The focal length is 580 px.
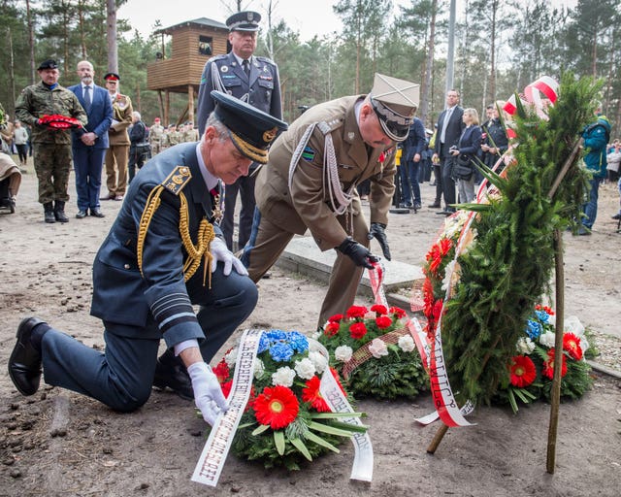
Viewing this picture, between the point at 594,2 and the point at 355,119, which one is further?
the point at 594,2

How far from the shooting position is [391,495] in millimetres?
2234

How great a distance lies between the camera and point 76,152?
8422 millimetres

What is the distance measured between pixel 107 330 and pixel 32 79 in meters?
31.3

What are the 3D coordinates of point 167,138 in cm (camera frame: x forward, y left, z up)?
(1812, 451, 347)

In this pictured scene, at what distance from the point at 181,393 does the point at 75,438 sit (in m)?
0.59

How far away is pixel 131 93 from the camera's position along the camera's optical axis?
44906mm

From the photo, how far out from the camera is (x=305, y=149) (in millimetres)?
3393

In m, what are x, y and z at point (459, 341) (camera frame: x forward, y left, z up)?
(2.45, -0.63, -0.39)

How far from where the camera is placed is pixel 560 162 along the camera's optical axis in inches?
89.7

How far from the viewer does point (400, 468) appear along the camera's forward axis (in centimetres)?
243

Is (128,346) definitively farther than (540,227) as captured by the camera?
Yes

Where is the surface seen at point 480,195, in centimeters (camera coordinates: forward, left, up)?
(274, -81, 25)

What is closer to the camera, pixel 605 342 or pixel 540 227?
pixel 540 227

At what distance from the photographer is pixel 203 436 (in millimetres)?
2613

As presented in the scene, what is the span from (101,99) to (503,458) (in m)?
7.92

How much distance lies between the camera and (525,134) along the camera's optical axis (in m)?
2.33

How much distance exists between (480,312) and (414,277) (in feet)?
9.01

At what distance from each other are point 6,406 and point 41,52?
3950 cm

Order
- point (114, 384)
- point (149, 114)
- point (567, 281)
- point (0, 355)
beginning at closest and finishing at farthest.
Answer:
point (114, 384), point (0, 355), point (567, 281), point (149, 114)

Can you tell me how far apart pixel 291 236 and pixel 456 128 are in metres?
7.02

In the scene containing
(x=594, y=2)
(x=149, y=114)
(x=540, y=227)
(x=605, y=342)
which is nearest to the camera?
(x=540, y=227)

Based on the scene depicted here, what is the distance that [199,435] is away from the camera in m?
2.62
